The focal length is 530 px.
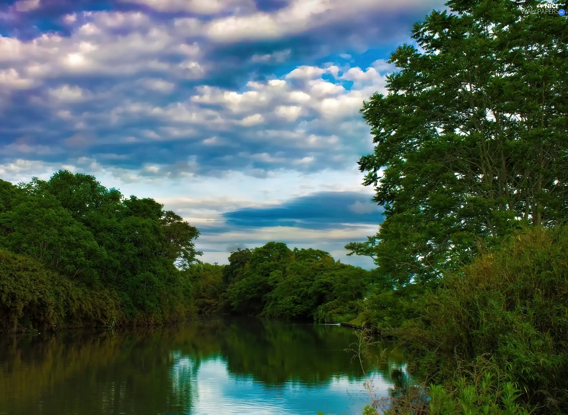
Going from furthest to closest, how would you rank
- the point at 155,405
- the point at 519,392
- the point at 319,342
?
the point at 319,342 > the point at 155,405 > the point at 519,392

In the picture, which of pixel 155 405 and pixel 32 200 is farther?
pixel 32 200

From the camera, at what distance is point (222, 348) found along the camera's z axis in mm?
30688

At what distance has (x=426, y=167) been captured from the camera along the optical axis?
1842cm

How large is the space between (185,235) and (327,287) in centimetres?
2232

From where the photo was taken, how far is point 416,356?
669 inches

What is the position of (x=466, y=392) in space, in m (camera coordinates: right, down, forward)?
(2.09, 2.13, 6.05)

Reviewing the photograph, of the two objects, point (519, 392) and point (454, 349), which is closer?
point (519, 392)

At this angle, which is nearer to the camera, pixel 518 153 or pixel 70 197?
pixel 518 153

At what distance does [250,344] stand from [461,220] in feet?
62.0

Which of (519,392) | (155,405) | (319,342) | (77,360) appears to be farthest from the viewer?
(319,342)

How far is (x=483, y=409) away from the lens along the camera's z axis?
6043mm

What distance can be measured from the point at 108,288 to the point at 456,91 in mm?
36447

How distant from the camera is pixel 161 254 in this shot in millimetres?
56969

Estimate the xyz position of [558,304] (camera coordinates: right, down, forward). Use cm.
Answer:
(479, 168, 916)

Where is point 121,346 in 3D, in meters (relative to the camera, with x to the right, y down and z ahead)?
(-9.01, 7.69, 29.09)

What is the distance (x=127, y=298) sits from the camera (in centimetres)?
4766

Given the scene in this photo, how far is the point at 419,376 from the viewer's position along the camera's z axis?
471 inches

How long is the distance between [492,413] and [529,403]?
336 centimetres

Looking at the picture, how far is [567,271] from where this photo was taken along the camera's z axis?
9.23 metres

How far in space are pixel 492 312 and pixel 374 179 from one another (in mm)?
13168

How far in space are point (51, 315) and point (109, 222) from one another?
12.4 meters

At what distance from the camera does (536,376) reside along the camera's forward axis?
27.9ft
